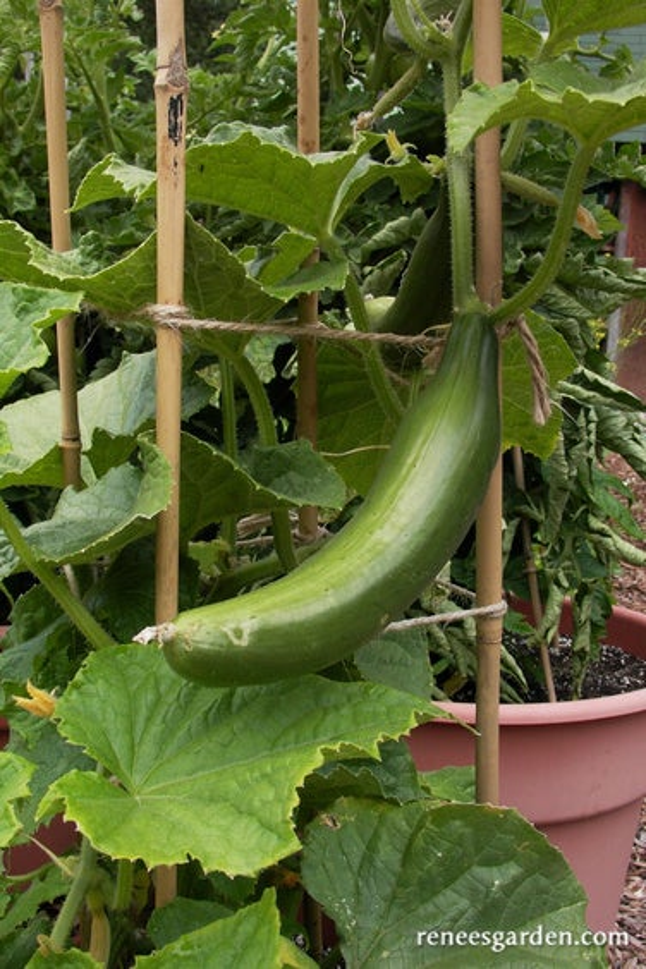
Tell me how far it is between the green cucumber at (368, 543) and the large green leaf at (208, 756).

0.131 metres

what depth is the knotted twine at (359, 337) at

0.836 metres

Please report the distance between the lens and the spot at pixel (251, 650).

0.694 metres

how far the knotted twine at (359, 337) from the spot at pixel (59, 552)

0.188 metres

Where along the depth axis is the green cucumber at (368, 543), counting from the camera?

0.734 metres

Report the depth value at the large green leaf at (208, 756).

0.767 metres

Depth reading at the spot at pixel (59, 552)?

0.804 metres

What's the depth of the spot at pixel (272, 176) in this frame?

0.792 metres

